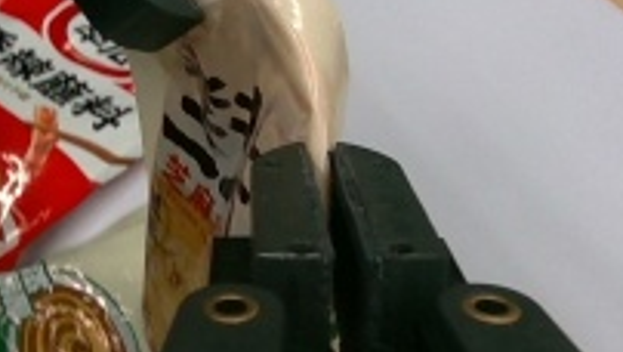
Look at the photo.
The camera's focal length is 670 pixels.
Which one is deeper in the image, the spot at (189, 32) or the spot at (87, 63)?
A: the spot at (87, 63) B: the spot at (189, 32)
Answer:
A
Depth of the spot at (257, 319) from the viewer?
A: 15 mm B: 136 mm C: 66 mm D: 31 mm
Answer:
C
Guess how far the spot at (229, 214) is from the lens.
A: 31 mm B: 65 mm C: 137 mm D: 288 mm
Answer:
C
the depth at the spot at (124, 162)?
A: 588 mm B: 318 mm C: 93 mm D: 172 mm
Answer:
B
